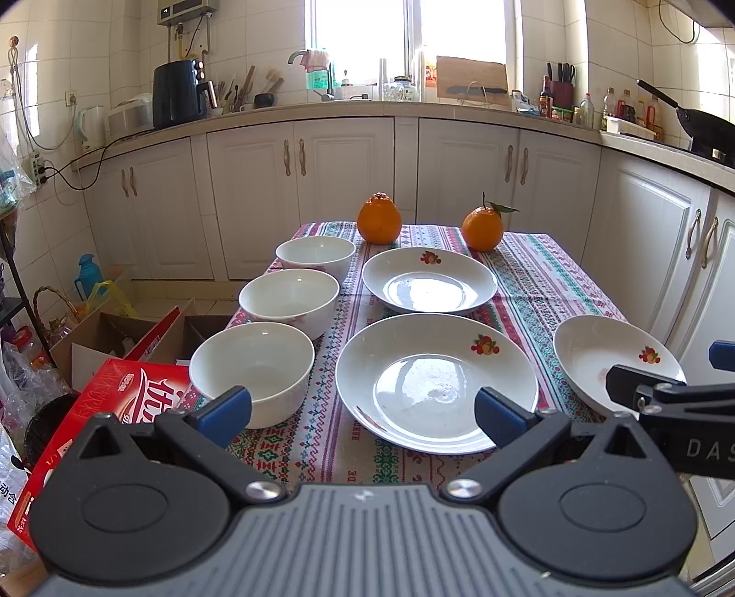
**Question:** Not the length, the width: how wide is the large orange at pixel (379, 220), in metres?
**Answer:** About 0.084 metres

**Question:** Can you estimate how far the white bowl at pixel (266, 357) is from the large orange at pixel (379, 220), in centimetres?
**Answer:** About 35.3 centimetres

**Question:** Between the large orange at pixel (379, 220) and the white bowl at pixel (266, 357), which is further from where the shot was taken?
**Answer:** The large orange

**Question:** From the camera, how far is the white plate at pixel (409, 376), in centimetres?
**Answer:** About 32.2 centimetres

